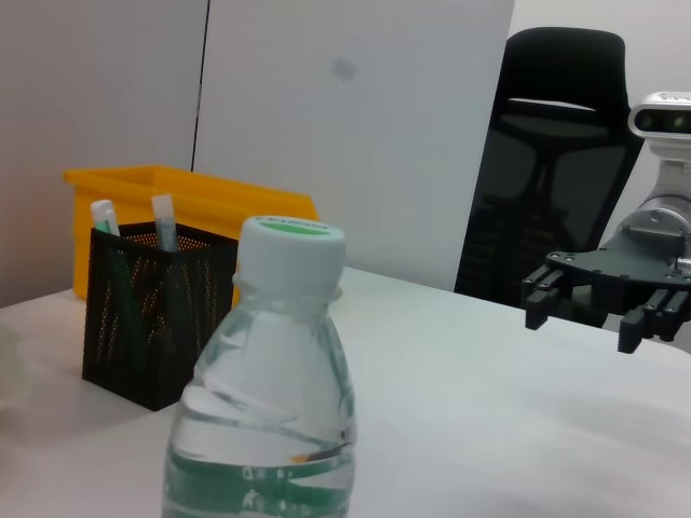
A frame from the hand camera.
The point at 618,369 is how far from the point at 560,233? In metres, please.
Looks like 1.093 m.
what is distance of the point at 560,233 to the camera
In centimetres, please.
It's 169.7 cm away.
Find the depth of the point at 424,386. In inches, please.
21.5 in, roughly.
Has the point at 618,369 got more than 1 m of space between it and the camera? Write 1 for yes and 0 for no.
0
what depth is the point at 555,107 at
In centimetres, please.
Depth: 171.9 cm.
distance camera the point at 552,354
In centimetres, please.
67.4 cm.
